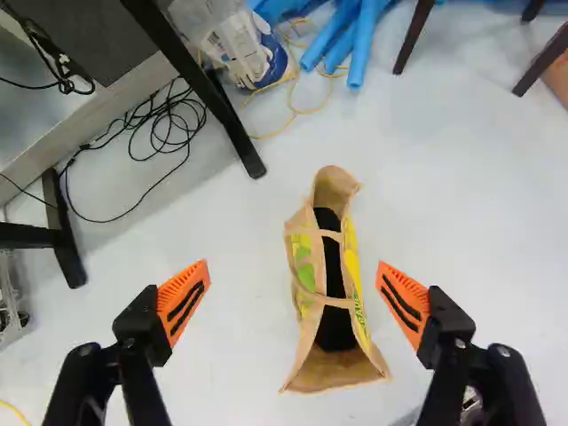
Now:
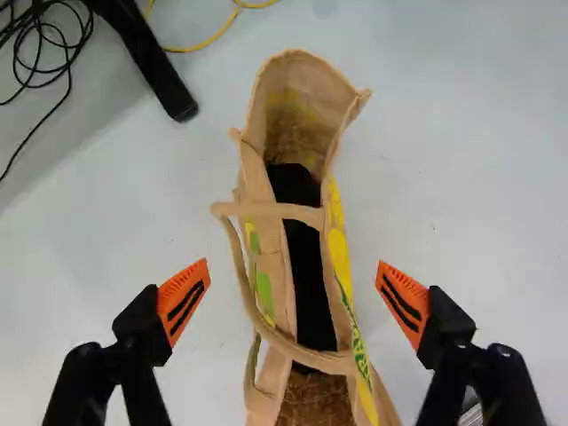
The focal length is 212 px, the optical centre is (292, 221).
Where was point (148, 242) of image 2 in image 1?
[226, 253]
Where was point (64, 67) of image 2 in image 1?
[185, 142]
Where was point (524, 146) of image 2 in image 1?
[489, 201]
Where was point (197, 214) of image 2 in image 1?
[259, 236]
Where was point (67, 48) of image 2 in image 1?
[188, 131]
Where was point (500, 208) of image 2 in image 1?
[471, 244]
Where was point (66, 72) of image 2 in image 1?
[186, 145]
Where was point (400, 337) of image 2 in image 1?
[399, 336]
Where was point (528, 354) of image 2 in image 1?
hidden
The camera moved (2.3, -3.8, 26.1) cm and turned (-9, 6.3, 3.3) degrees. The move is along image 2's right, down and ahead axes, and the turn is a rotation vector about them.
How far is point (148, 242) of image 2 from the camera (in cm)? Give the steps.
In image 1: (226, 253)
Lens distortion: small
Without the rotation = (226, 253) rotated by (9, -6.3, -3.3) degrees = (202, 225)
Parallax in x = 202 - 148 = 54 px
Pixels from centre = 202 - 292 = -90 px
Depth = (focal length × move right - pixels from centre × move ahead) / parallax = (212 × 2.3 - (-90) × 26.1) / 54 = (487.6 - (-2349)) / 54 = 2836.6 / 54 = 52.5 cm
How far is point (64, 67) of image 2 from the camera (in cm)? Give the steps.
In image 1: (185, 142)
Lens distortion: too large to triangulate
Depth by eye ≈ 52.5 cm
